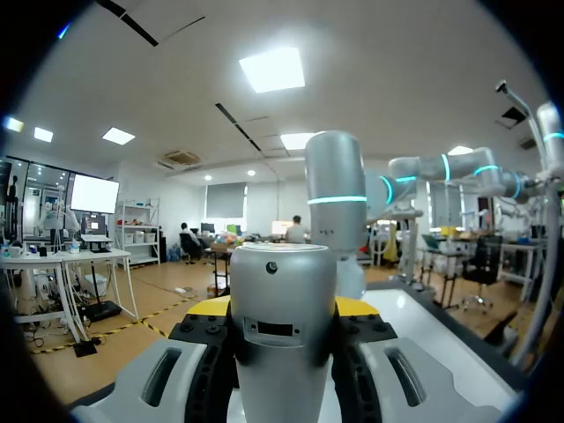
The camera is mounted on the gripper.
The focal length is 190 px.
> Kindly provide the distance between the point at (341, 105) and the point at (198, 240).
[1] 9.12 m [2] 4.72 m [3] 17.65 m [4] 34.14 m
[2] 4.72 m
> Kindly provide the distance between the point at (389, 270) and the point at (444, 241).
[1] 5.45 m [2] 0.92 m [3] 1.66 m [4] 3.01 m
[3] 1.66 m
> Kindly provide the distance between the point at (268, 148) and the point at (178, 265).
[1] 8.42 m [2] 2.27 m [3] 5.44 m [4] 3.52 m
[4] 3.52 m
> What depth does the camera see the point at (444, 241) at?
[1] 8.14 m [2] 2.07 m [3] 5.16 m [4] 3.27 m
[4] 3.27 m
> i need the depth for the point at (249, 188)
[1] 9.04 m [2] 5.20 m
[2] 5.20 m
